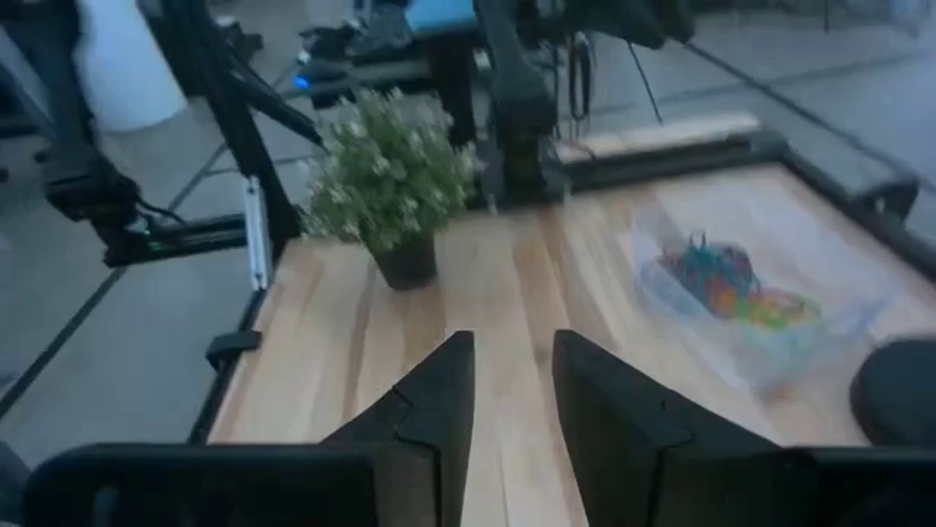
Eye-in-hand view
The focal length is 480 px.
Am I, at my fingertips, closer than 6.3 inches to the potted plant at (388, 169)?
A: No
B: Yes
A

